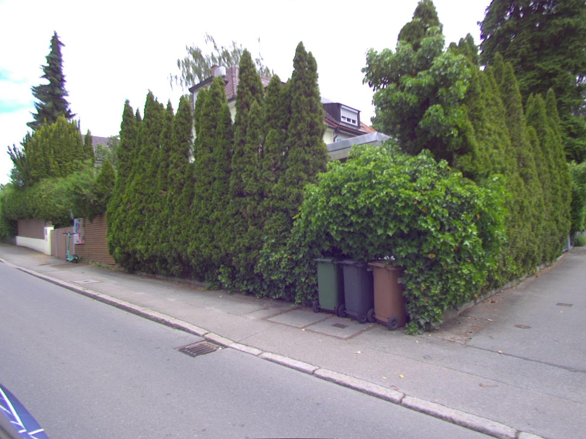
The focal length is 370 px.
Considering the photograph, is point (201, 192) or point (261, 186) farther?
point (201, 192)

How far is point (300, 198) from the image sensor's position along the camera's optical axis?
6473 mm

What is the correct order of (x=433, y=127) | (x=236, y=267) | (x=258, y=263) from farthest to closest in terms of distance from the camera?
1. (x=236, y=267)
2. (x=258, y=263)
3. (x=433, y=127)

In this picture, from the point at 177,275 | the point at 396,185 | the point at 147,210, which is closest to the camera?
the point at 396,185

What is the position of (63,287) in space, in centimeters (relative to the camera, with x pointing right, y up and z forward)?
(-588, -170, 941)

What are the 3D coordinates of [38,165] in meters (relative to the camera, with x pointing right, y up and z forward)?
(-12.67, 2.62, 18.29)

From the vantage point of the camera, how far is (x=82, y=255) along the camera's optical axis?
14780mm

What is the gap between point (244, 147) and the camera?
7433 mm

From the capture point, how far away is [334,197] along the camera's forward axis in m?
5.47

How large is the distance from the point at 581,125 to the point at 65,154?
2688 cm

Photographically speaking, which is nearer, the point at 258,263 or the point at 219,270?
the point at 258,263

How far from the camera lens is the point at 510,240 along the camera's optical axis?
516cm

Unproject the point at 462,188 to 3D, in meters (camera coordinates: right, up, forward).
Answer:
(2.18, 0.39, 4.70)

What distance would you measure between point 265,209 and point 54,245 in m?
15.3

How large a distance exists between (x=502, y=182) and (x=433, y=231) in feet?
4.99

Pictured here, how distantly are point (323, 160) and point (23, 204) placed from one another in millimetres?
19158

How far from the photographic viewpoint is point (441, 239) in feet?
15.3

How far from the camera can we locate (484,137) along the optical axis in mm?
5723

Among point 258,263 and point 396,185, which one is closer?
point 396,185

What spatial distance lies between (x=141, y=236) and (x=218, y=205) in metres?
3.53

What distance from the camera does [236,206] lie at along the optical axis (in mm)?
7441

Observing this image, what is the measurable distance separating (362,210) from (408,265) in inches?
38.8

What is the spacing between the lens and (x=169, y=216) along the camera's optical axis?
916 centimetres
